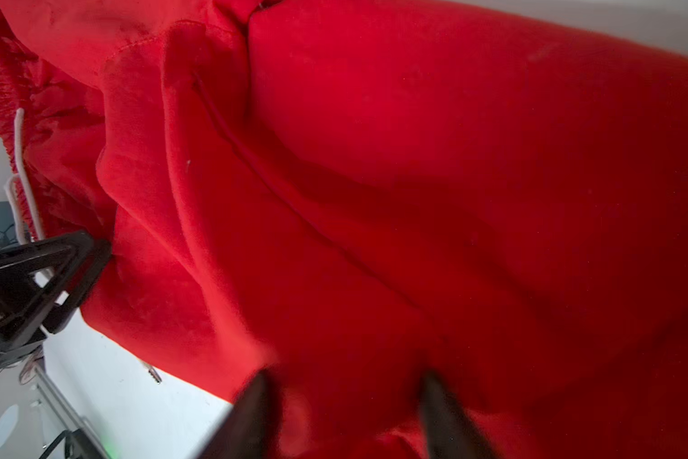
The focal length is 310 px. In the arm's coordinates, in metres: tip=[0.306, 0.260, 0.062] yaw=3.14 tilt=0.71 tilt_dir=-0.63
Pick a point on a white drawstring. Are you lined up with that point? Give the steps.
White drawstring: at (20, 168)
Spot straight below the gripper: (342, 384)
Gap right in the image ≈ -0.350 m
Gap up in the image ≈ 0.071 m
Image right, in the arm's axes = (cos(yaw), sin(yaw)) = (cos(3.14), sin(3.14)) = (-1.000, 0.002)
Image up, in the arm's axes = (-sin(yaw), cos(yaw)) = (-0.002, -1.000)
Move = gap right * image right + gap up * image up = -0.350 * (-1.000, 0.002) + 0.071 * (-0.002, -1.000) = (0.350, -0.072) m
New position = tip + move = (0.306, 0.260) + (0.350, -0.072) = (0.656, 0.188) m
Length of the move = sqrt(0.350^2 + (-0.072)^2) = 0.357 m
Lined up (within 0.02 m)? 0.357 >= 0.02, so no
